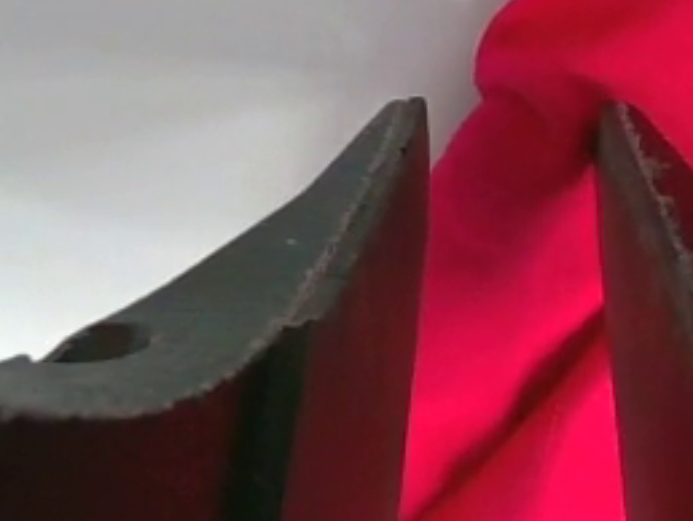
Input: Please report the distance between the lens and pixel (535, 216). Round it. Answer in a sentence.
Output: Pixel (535, 216) has a depth from the camera of 16 cm.
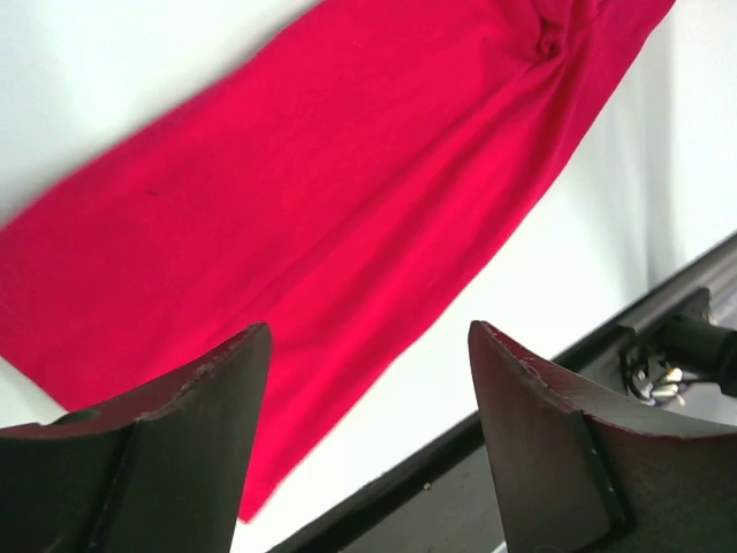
Input: Please report the distance between the lens and pixel (469, 492). Round it. Answer in a sentence.
Output: Pixel (469, 492) has a depth from the camera of 40 cm.
